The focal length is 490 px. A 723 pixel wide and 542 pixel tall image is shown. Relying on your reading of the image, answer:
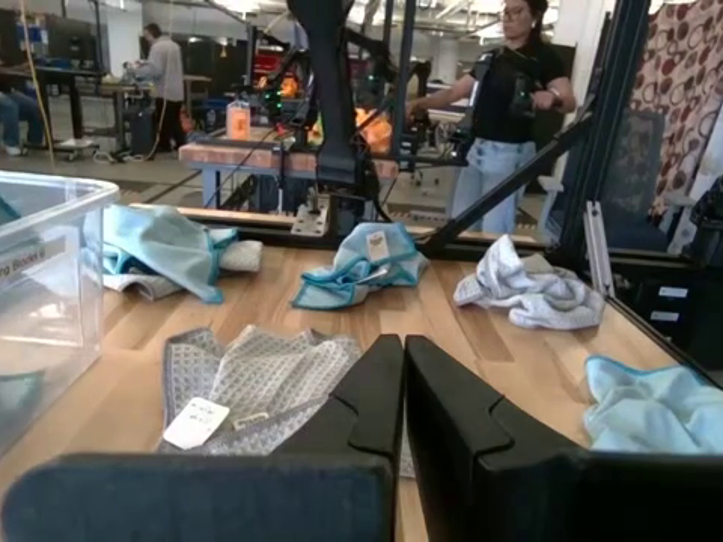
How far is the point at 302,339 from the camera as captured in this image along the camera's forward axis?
452mm

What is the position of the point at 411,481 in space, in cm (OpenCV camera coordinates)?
(3.4, 14.0, 32.3)

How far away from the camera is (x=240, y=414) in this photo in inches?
13.16

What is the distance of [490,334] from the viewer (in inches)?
21.12

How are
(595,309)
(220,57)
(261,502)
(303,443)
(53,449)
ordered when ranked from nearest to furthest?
(261,502)
(303,443)
(53,449)
(595,309)
(220,57)

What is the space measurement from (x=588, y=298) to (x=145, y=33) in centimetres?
485.0

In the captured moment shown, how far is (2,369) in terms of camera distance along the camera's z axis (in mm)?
301

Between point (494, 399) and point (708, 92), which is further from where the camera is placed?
point (708, 92)

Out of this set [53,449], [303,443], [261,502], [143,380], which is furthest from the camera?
[143,380]

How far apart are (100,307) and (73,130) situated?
198.70 inches

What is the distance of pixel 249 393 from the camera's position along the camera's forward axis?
354 millimetres

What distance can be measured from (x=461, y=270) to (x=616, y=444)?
0.43 m

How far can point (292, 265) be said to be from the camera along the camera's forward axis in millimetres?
679

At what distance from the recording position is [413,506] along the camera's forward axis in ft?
0.99

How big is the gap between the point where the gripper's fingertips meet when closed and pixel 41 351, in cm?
33.1

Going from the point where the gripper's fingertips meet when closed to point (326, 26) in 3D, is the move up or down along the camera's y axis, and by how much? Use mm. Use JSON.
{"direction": "up", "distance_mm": 301}

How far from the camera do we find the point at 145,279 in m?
0.54

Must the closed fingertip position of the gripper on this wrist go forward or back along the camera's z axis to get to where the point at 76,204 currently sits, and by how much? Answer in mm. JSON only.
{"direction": "forward", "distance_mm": 231}

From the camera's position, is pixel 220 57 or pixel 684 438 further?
pixel 220 57

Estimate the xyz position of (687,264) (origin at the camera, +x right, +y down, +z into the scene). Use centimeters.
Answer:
(53.3, -1.1, 78.9)

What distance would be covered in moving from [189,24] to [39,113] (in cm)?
156.4

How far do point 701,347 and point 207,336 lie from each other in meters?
0.83

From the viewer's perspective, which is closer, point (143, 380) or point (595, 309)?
point (143, 380)

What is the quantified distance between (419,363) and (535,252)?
2.492 feet

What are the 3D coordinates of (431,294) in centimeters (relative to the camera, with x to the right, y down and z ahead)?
(9.0, 3.0, 63.0)

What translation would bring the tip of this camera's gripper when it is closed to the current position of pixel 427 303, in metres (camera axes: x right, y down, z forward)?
(0.071, 0.020, 0.494)

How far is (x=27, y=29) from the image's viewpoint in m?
4.28
